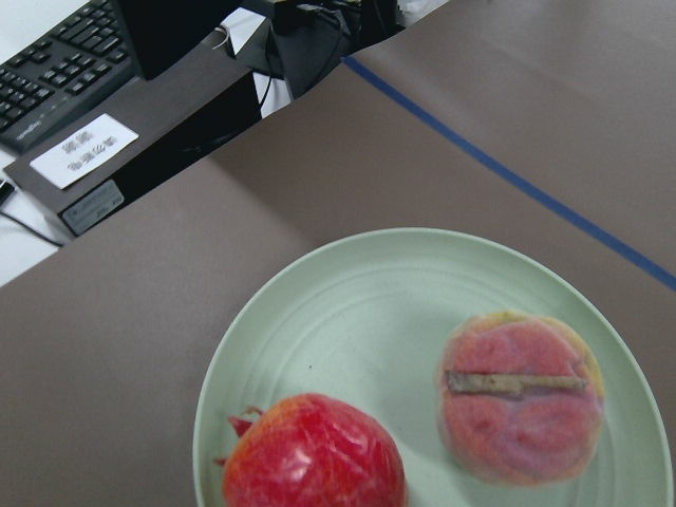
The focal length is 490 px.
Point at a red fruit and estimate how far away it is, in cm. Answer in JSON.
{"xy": [313, 459], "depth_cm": 18.5}
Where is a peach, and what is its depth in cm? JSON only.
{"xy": [524, 397], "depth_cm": 20.4}
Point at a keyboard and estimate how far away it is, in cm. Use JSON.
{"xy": [63, 75], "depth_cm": 54.9}
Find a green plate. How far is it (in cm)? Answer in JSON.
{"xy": [317, 306], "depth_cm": 29.2}
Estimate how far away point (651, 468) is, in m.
0.23
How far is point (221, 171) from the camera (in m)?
0.37
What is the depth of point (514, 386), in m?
0.20
